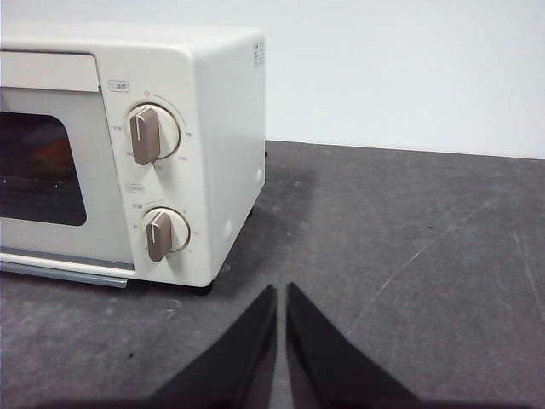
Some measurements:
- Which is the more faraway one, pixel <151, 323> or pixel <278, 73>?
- Pixel <278, 73>.
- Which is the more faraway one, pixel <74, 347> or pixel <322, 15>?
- Pixel <322, 15>.
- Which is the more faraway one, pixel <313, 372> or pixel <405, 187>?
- Pixel <405, 187>.
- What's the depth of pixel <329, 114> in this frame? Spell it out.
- Twenty-seven inches.
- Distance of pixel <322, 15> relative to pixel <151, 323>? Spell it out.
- Twenty-one inches.
